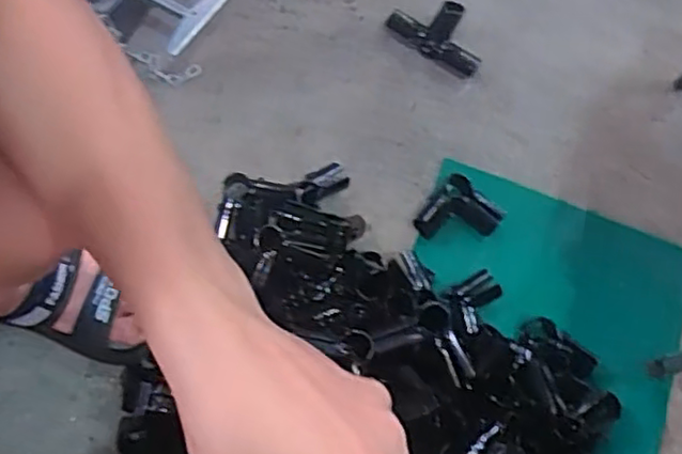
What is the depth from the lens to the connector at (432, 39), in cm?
86.8
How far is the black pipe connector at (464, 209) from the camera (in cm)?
80.5
